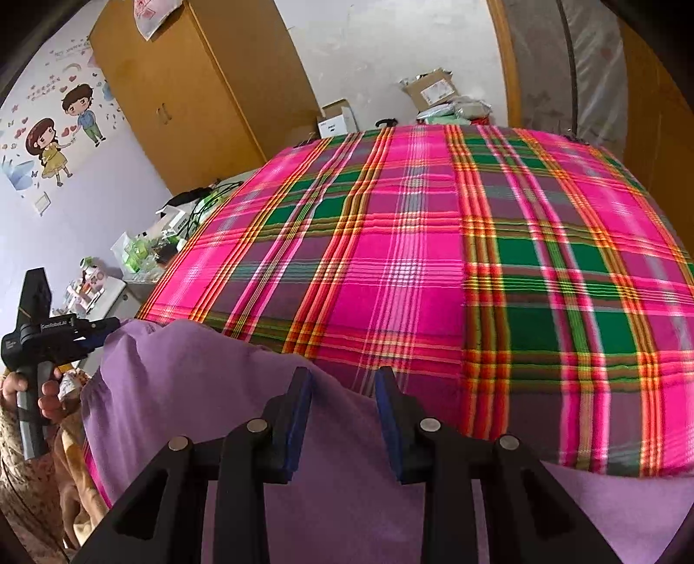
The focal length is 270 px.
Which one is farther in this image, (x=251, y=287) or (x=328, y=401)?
(x=251, y=287)

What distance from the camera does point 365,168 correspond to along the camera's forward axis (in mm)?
349

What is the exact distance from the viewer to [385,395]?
3.66 inches

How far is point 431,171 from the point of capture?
0.297 metres

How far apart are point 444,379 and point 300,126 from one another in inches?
51.93

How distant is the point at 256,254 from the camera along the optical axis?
0.292 m

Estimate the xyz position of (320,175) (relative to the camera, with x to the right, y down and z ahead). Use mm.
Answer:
(-37, -201, 381)

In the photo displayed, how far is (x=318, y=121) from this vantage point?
45.61 inches

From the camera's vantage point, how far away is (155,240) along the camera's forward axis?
0.732 meters

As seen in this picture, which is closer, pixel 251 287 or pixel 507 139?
pixel 251 287

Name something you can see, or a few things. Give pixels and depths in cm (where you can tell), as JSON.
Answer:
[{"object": "plaid sheet", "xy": [434, 260], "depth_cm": 20.6}, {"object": "wooden wardrobe", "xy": [195, 87]}]

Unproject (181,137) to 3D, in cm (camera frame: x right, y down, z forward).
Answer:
(-76.6, -78.2, 88.9)

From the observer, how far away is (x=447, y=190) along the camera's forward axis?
0.864ft

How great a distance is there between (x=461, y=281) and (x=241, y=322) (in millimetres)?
189

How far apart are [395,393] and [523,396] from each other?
0.093 metres

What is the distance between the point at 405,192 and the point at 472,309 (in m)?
0.171

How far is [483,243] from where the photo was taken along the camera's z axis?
0.202m

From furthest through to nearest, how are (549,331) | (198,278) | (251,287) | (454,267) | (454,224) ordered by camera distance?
(198,278)
(251,287)
(454,224)
(454,267)
(549,331)
